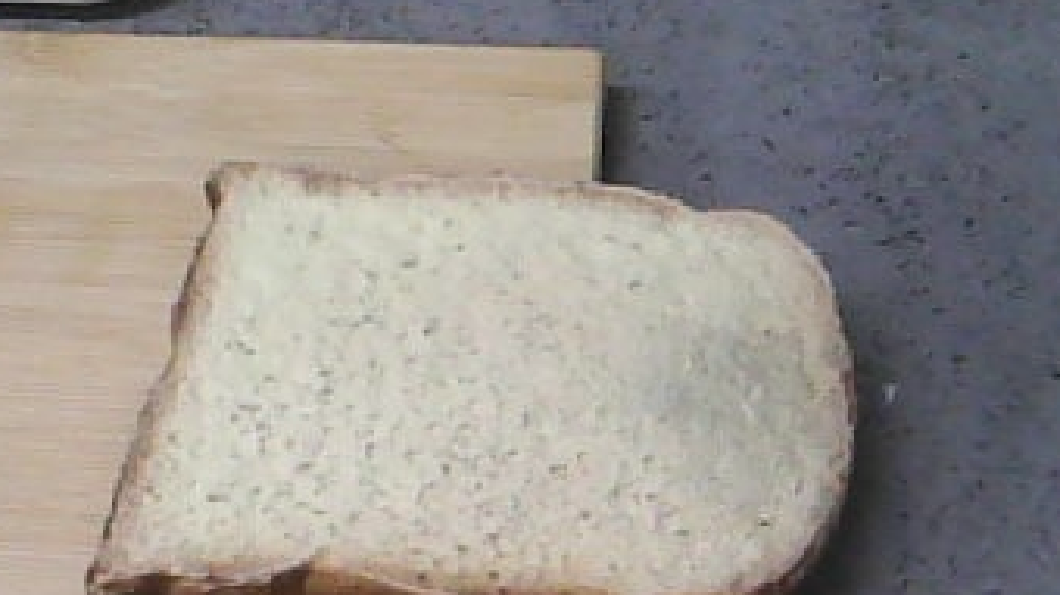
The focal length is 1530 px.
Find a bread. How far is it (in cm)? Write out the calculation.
Location: (487, 418)
Edge pixels: (155, 393), (848, 443)
Size in the image = √((848 - 155)² + (443 - 393)²) = 695 px
Physical size ≈ 13.4 cm
Depth = focal length × physical size / size in the image = 1530 × 13.4 / 695 = 29.5 cm
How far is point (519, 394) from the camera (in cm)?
29.8
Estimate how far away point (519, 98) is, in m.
0.372
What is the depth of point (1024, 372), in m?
0.332
